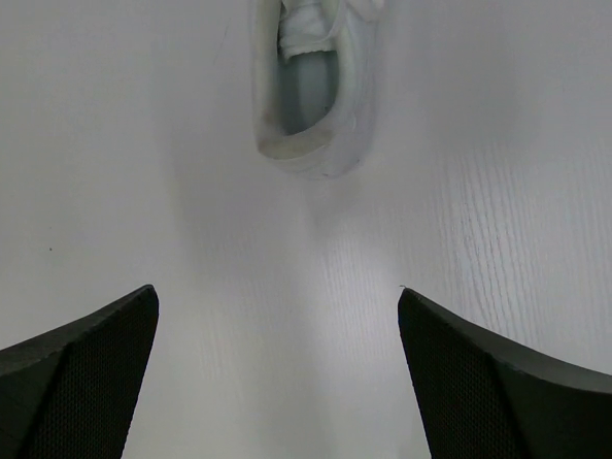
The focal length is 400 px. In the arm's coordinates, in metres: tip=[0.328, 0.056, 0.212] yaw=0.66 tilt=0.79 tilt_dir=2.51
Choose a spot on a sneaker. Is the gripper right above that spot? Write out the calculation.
Sneaker: pixel (313, 45)
Where the gripper would land: (344, 241)
Error right in the picture: about -0.012 m
Error up in the picture: about 0.131 m
Picture right, in the arm's axes = (cos(yaw), sin(yaw)) = (cos(0.66), sin(0.66)) = (0.790, 0.613)
Picture up, in the arm's axes = (-sin(yaw), cos(yaw)) = (-0.613, 0.790)
Move = error right * picture right + error up * picture up = -0.012 * (0.790, 0.613) + 0.131 * (-0.613, 0.790) = (-0.090, 0.096) m
Goal = tip + move = (0.328, 0.056) + (-0.090, 0.096) = (0.238, 0.152) m
Distance to move = sqrt((-0.090)^2 + 0.096^2) = 0.132 m
Lined up (within 0.02 m)? 0.132 >= 0.02, so no
